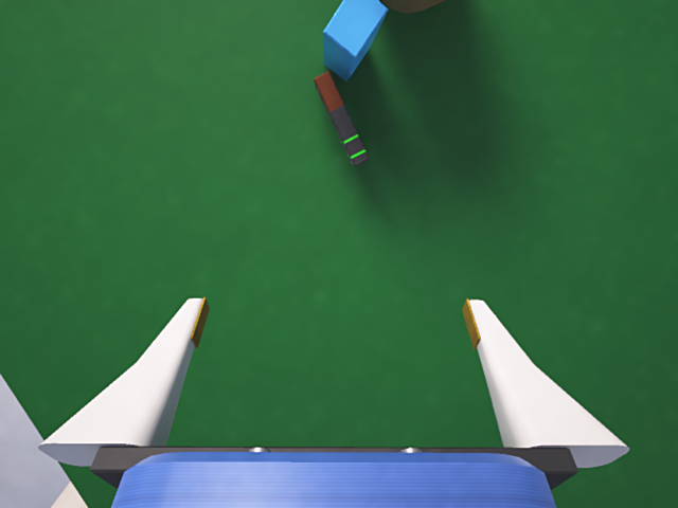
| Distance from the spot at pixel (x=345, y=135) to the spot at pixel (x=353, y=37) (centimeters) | 7 cm |
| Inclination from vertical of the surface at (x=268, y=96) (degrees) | 90 deg |
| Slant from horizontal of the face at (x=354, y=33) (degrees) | 0 deg |
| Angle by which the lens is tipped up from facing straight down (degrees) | 17 deg |
